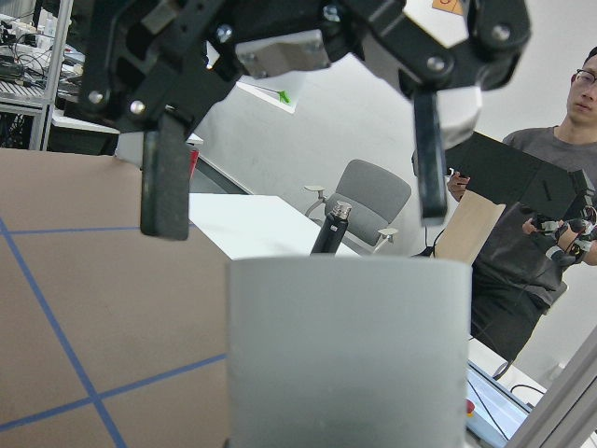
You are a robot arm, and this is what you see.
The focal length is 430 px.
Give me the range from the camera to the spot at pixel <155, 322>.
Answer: 69.8cm
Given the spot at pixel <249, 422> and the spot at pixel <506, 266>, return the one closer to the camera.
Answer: The spot at pixel <249, 422>
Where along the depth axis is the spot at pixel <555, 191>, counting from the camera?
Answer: 110.1cm
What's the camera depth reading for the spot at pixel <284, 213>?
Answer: 168.7cm
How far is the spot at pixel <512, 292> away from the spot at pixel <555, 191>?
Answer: 52.2cm
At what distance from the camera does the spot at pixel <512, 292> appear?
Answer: 150.2cm
